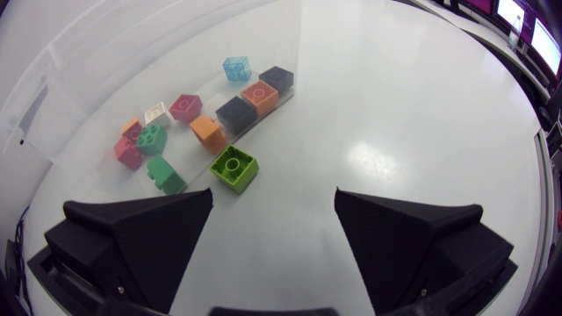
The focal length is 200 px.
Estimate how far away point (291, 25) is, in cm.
16.6
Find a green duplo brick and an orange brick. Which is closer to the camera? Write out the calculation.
Green duplo brick: at (151, 140), depth ≈ 12.6 cm
Orange brick: at (260, 95), depth ≈ 20.0 cm
Comparison: 12.6 < 20.0
Closer to the camera: green duplo brick
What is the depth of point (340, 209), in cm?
9.8
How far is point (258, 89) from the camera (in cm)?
19.1
